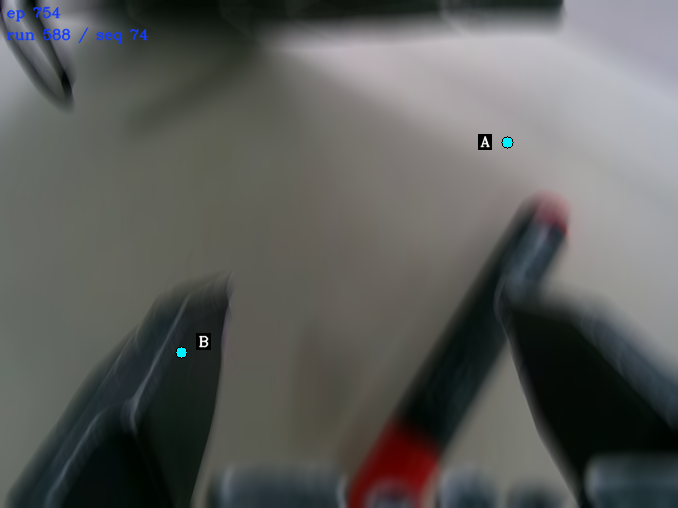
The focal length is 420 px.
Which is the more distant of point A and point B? point A
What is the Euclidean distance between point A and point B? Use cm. 13.6 centimetres
